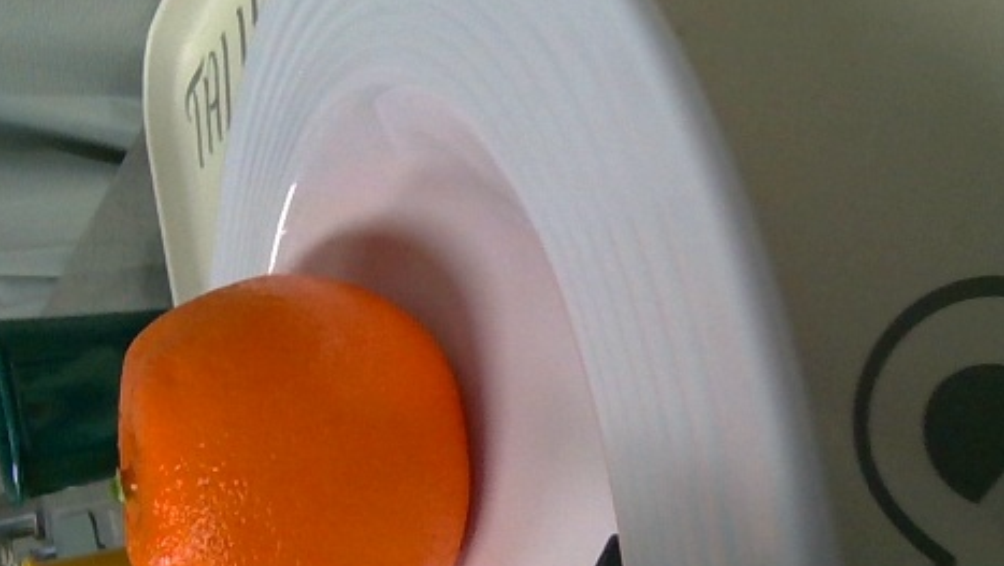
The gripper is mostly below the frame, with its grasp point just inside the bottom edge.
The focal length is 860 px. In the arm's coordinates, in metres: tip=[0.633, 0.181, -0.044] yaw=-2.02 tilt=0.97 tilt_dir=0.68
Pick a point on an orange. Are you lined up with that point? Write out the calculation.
Orange: pixel (295, 453)
Spot straight below the gripper: (790, 515)
Offset right in the image ≈ -0.062 m
Offset up in the image ≈ 0.002 m
Image right, in the arm's axes = (cos(yaw), sin(yaw)) = (cos(-2.02), sin(-2.02)) = (-0.434, -0.901)
Image up, in the arm's axes = (-sin(yaw), cos(yaw)) = (0.901, -0.434)
Move = offset right × image right + offset up × image up = -0.062 × (-0.434, -0.901) + 0.002 × (0.901, -0.434) = (0.029, 0.055) m
Goal = tip + move = (0.633, 0.181) + (0.029, 0.055) = (0.662, 0.236) m
Length of the move = √(0.029² + 0.055²) = 0.062 m
Lined up (within 0.02 m)? 0.062 ≥ 0.02, so no
